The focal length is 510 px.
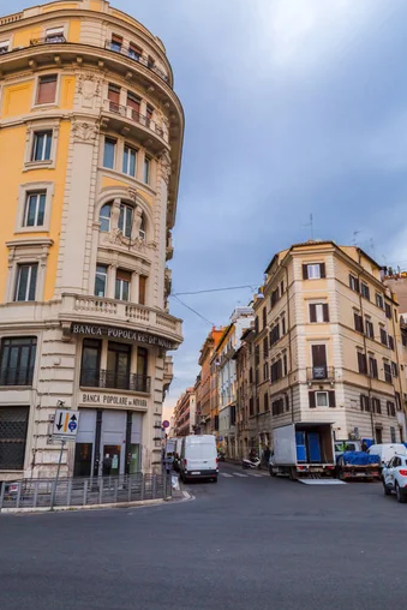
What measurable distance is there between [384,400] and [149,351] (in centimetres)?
2736

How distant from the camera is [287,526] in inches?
456

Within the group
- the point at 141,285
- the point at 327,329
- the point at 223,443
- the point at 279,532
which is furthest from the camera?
the point at 223,443

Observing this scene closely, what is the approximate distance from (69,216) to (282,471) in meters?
20.4

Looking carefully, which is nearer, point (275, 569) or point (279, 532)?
point (275, 569)

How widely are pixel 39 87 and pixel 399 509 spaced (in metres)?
24.5

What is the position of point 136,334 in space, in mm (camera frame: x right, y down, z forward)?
(-2968, 1294, 22294)

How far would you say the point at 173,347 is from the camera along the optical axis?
24.6m

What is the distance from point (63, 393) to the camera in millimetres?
20601

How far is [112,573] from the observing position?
6.98 m

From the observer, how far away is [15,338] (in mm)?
21638

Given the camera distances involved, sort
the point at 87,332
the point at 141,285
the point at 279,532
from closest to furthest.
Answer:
the point at 279,532 < the point at 87,332 < the point at 141,285

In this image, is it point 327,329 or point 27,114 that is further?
point 327,329

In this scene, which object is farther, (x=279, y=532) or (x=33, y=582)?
(x=279, y=532)

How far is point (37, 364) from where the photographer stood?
20971 millimetres

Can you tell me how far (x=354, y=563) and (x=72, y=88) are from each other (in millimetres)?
24542

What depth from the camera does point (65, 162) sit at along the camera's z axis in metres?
24.1

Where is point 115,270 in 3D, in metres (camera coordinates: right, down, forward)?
(-4.14, -1.62, 23.77)

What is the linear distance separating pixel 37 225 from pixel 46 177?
97.8 inches

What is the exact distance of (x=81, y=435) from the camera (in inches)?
825

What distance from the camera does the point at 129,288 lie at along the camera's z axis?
24.4 m

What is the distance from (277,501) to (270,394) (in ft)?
96.9

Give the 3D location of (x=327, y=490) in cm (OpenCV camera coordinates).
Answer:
(531, 796, 2196)
